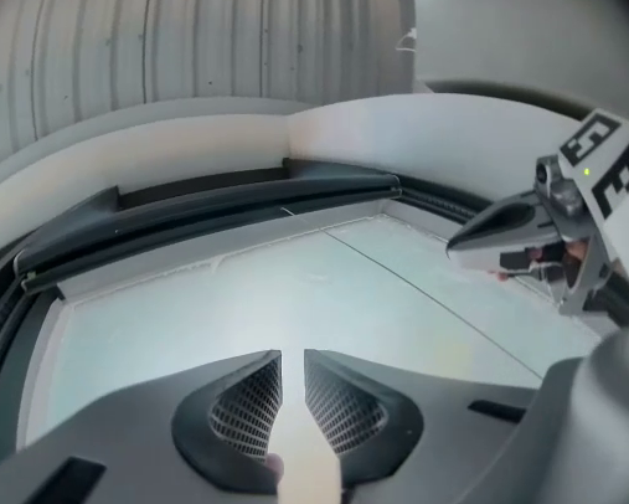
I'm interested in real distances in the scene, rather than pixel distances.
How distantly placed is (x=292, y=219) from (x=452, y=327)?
31.1 centimetres

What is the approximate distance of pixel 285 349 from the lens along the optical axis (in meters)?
0.17

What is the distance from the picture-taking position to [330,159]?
78.2cm

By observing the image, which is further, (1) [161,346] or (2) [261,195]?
(2) [261,195]

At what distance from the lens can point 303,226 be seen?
38.7 centimetres

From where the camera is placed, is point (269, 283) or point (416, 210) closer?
point (269, 283)

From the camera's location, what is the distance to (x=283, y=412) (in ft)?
0.38

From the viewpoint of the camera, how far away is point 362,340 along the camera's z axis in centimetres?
18.2

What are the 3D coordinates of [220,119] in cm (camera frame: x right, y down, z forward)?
(-43.3, -64.4, 73.4)

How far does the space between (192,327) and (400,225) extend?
0.50 metres

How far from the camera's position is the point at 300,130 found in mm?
877

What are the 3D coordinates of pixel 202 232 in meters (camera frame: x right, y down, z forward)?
(-0.152, -0.028, 0.230)

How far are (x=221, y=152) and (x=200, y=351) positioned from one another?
3.111 ft

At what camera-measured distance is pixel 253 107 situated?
86.8 centimetres

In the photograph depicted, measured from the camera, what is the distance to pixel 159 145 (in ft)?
2.03

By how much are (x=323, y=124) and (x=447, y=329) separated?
864mm

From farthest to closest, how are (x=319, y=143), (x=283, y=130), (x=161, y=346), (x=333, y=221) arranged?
(x=283, y=130)
(x=319, y=143)
(x=333, y=221)
(x=161, y=346)

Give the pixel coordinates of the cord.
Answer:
(391, 272)
